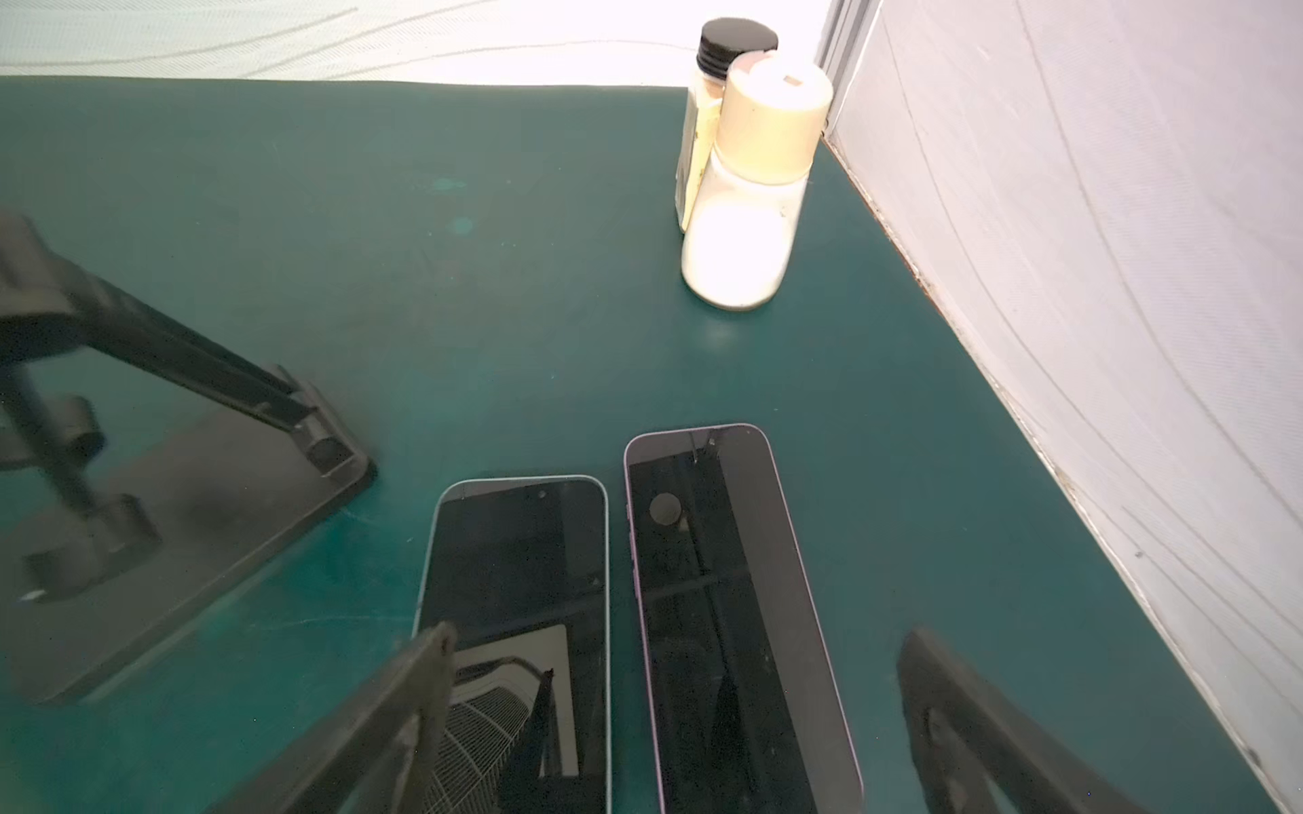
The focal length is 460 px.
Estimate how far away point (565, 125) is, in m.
0.369
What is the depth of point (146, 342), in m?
0.127
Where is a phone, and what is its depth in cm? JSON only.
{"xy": [748, 722], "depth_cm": 16.6}
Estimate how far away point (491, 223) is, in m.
0.297
